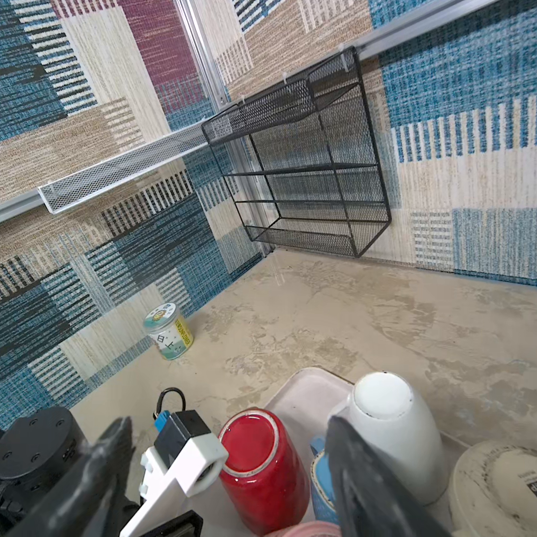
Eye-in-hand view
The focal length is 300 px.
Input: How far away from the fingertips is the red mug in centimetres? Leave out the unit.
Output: 24.3
